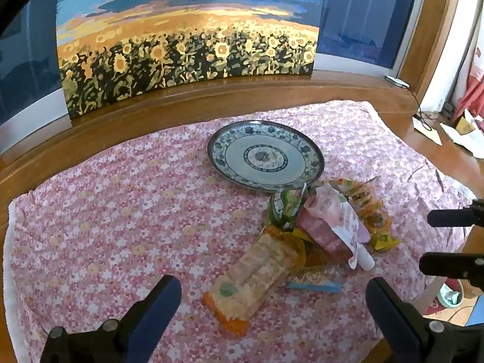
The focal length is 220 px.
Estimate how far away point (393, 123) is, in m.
0.590
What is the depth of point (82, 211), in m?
0.219
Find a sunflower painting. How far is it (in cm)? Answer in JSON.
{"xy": [112, 51], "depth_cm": 20.0}
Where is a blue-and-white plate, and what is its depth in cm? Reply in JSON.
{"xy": [264, 155], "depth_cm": 33.7}
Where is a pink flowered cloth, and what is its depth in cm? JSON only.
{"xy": [146, 208], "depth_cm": 24.2}
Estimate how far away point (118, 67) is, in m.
0.224
